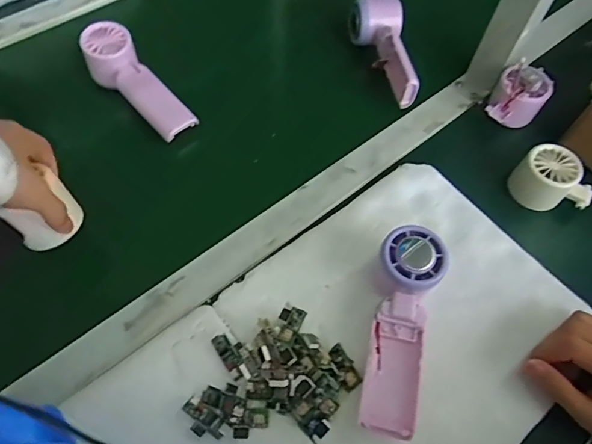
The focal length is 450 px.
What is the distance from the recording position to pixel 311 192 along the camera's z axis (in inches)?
18.80

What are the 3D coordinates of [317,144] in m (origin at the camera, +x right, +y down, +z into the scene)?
(0.030, -0.110, 0.642)

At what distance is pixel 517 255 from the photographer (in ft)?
1.440

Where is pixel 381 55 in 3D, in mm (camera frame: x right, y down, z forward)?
(107, -210, 569)

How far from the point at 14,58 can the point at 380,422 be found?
90.6 cm

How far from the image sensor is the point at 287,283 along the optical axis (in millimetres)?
419

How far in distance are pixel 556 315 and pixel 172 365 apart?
34.3cm

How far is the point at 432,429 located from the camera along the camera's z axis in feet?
1.195

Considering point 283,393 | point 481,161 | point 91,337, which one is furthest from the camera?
point 481,161

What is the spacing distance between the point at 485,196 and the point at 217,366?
32.4cm

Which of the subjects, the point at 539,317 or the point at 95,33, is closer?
the point at 539,317

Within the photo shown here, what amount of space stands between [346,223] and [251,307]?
12.6cm

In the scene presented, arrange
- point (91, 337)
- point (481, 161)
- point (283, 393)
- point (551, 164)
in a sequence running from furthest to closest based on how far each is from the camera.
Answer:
point (481, 161) → point (551, 164) → point (91, 337) → point (283, 393)

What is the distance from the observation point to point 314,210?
471 millimetres

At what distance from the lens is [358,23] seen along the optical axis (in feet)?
1.832

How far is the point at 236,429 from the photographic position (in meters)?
0.344

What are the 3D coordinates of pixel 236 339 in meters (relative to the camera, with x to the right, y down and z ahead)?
(-0.052, 0.101, 0.389)

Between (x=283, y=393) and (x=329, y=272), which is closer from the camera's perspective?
(x=283, y=393)

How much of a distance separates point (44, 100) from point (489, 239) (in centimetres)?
88.6

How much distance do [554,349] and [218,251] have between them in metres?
0.300

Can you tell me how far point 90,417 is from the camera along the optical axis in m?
0.346

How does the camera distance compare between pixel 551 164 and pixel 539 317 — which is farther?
pixel 551 164

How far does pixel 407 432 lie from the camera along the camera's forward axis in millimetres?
333
